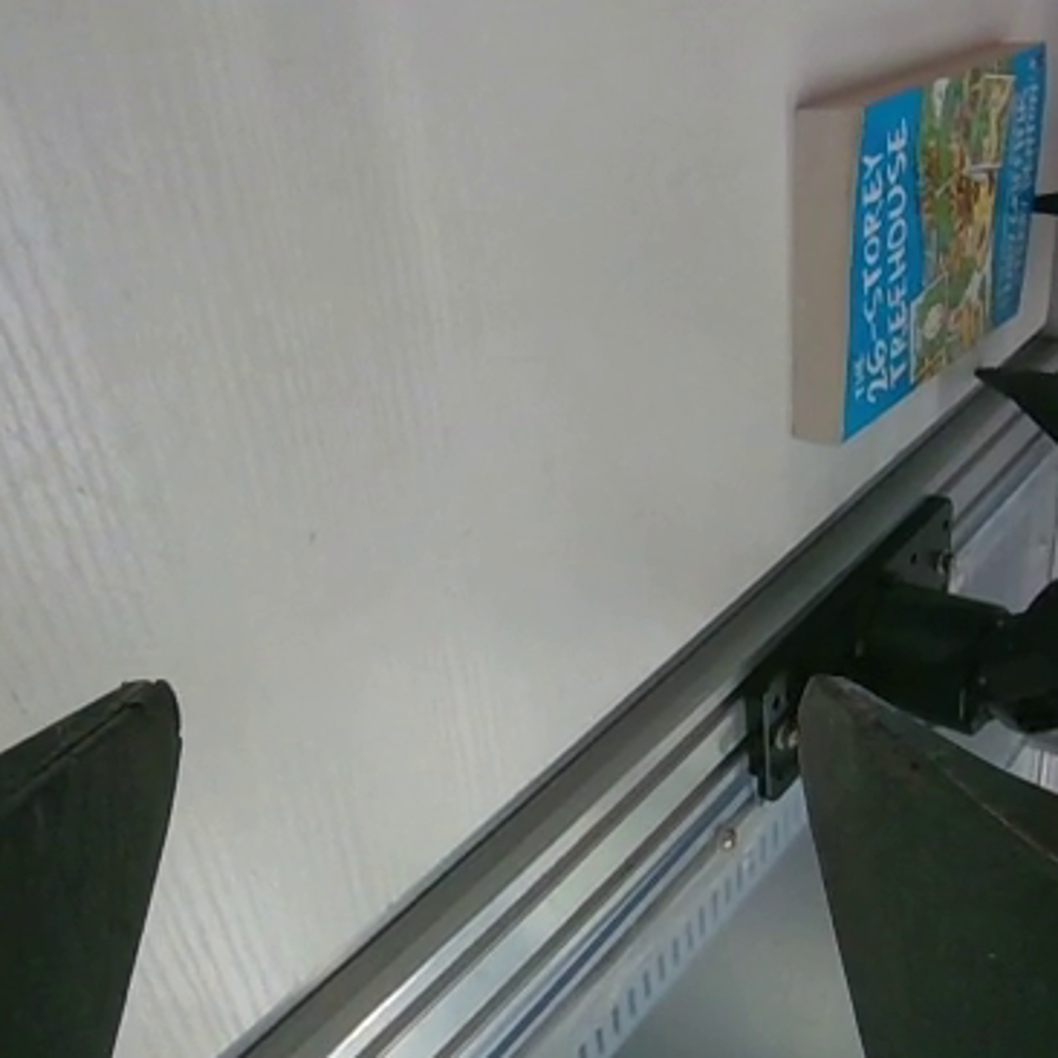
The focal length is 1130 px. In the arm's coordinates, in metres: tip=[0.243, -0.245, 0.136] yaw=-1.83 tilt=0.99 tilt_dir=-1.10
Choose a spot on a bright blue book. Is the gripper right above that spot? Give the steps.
Bright blue book: at (914, 171)
Where the gripper would land: (33, 549)
Error right in the picture ~ 0.360 m
Error up in the picture ~ 0.084 m
Picture right, in the arm's axes = (cos(yaw), sin(yaw)) = (cos(-1.83), sin(-1.83)) = (-0.256, -0.967)
Picture up, in the arm's axes = (-sin(yaw), cos(yaw)) = (0.967, -0.256)
Move = error right * picture right + error up * picture up = 0.360 * (-0.256, -0.967) + 0.084 * (0.967, -0.256) = (-0.011, -0.370) m
New position = tip + move = (0.243, -0.245) + (-0.011, -0.370) = (0.232, -0.615) m
Distance to move = sqrt((-0.011)**2 + (-0.370)**2) = 0.370 m
Lined up (within 0.02 m)? 0.370 >= 0.02, so no
